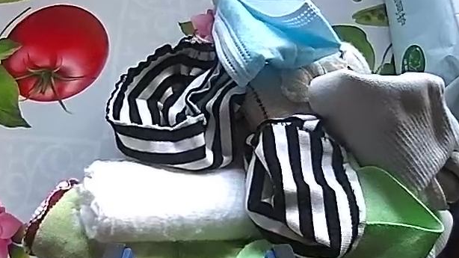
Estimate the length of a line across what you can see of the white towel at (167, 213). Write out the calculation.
Actual size ≈ 3.1 cm
Endpoints: (167, 169), (167, 241)
Size in pixels = 241 - 169 = 72 px
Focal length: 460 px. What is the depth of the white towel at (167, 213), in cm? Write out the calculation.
Depth = focal length × actual size / size in pixels = 460 × 3.1 / 72 = 19.8 cm
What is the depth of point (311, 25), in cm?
20.7
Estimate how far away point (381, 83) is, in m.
0.179
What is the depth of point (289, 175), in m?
0.180
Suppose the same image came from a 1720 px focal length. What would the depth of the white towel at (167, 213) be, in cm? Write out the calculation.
Depth = focal length × actual size / size in pixels = 1720 × 3.1 / 72 = 74.1 cm
